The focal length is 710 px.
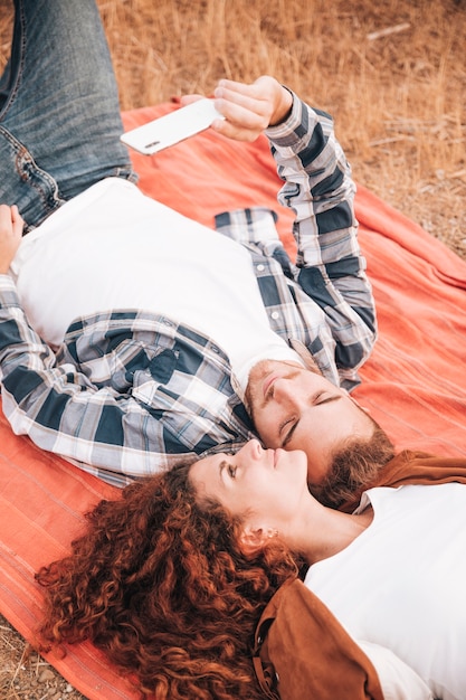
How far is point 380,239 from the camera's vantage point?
3.45m

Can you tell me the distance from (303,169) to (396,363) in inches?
35.8

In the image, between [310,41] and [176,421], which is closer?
[176,421]

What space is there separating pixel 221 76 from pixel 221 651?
13.1 feet

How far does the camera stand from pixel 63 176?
2.94m

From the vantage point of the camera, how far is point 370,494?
2152 mm

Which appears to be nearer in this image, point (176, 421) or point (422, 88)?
point (176, 421)

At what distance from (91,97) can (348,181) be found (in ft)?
3.75

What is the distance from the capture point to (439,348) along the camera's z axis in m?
3.11

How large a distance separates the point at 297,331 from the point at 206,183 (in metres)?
1.25

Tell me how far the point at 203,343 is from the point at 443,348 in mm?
1169

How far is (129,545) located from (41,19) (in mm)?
2177

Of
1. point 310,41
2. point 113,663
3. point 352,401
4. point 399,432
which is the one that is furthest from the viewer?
point 310,41

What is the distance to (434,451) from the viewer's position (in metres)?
2.67

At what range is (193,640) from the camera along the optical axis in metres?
1.91

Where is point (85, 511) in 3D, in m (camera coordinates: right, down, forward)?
(-0.49, 0.54, 2.38)

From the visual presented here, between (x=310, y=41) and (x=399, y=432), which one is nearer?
(x=399, y=432)

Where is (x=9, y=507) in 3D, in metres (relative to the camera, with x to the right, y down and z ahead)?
(-0.74, 0.52, 2.36)

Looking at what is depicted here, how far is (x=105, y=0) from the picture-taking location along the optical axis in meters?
5.22

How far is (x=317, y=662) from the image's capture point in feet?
5.73

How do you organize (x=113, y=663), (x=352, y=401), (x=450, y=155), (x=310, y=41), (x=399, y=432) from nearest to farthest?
(x=113, y=663), (x=352, y=401), (x=399, y=432), (x=450, y=155), (x=310, y=41)

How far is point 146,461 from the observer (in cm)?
237

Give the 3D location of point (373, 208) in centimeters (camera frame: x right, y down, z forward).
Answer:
(72, -72, 363)
